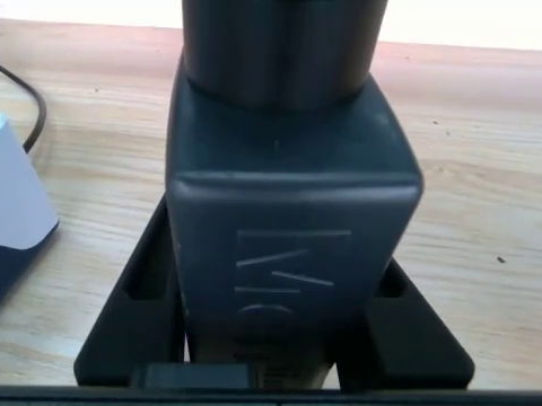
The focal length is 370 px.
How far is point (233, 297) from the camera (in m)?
0.07
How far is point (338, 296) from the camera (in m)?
0.07
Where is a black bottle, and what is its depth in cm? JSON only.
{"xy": [296, 179], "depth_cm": 5.3}
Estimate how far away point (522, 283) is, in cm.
16.6
